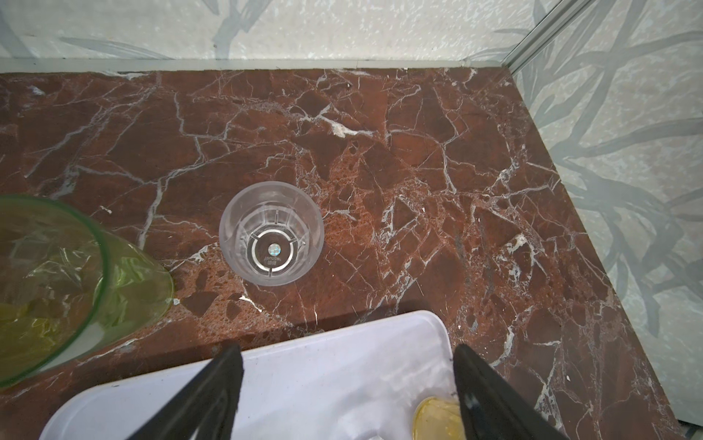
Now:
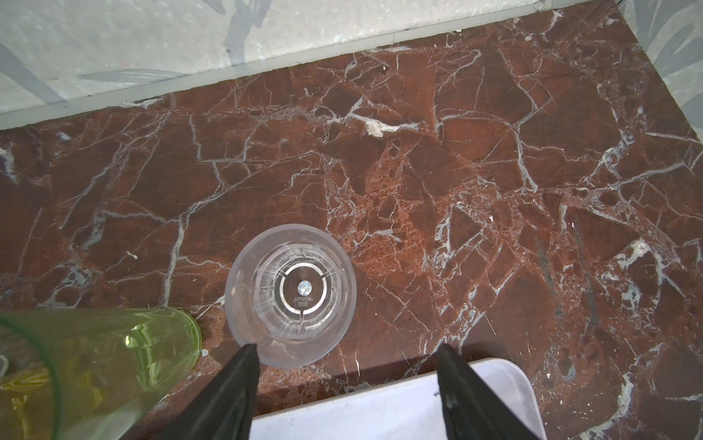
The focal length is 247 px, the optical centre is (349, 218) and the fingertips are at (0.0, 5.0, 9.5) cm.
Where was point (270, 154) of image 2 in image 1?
[249, 138]
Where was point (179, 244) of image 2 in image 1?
[157, 203]
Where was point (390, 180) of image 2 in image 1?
[349, 171]
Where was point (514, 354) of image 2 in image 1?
[436, 310]
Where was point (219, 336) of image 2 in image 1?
[192, 287]
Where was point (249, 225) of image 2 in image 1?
[226, 194]
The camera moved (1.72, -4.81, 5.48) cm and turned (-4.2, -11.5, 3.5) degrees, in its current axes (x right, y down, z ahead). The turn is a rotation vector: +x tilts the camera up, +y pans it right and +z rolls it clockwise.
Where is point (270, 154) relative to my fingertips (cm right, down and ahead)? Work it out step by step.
Match in image 1: (249, 138)
Lens distortion: small
Without the rotation = (249, 138) rotated by (4.2, 11.5, -3.5) degrees = (296, 128)
Parallax in x = 296 - 270 = 26 px
Pixels from centre = 296 - 349 = -53 px
Depth = (focal length * move right - pixels from centre * move ahead) / parallax = (247 * 1.72 - (-53) * 5.48) / 26 = (424.84 - (-290.44)) / 26 = 715.28 / 26 = 27.5 cm
Right of the camera ~ -8.9 cm
Down from the camera ~ -6.6 cm
From the fingertips = (right, down, depth) - fingertips = (-8.9, -6.6, 27.5) - (0.0, 5.0, 9.5) = (-8.9, -11.6, 18.0) cm
Would the fingertips close on that exact spot? no
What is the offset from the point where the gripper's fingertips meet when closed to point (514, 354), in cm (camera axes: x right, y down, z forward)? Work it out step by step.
Match in image 1: (436, 310)
Lens distortion: small
Without the rotation = (436, 310) rotated by (4.2, 11.5, -3.5) degrees = (499, 290)
Parallax in y = 290 - 354 = -64 px
Pixels from centre = 290 - 218 = 72 px
Depth = (focal length * move down - pixels from centre * move ahead) / parallax = (247 * (-4.81) - 72 * 5.48) / (-64) = (-1188.07 - 394.56) / (-64) = -1582.63 / (-64) = 24.7 cm
Right of the camera ~ 16.5 cm
Down from the camera ~ 12.7 cm
From the fingertips = (right, down, depth) - fingertips = (16.5, 12.7, 24.7) - (0.0, 5.0, 9.5) = (16.5, 7.7, 15.2) cm
Would the fingertips close on that exact spot? no
